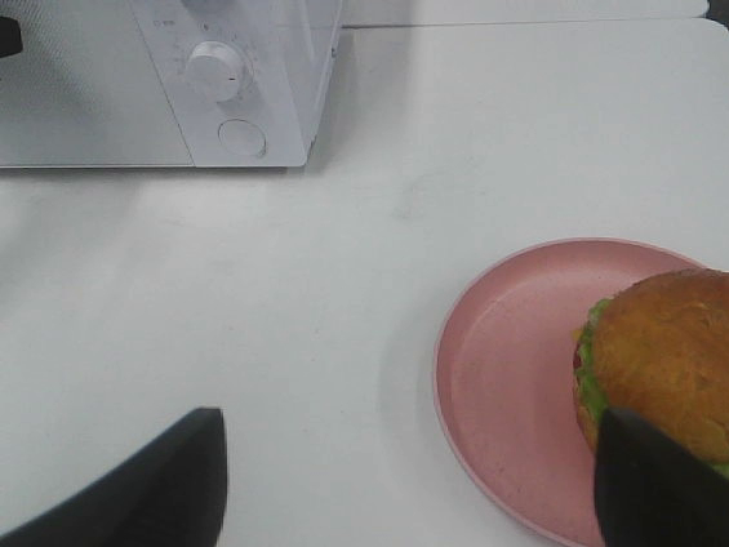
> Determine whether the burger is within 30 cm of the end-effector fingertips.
yes
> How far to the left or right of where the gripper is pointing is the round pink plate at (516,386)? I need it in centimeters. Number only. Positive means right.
6.9
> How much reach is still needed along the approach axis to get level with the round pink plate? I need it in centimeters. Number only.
24.5
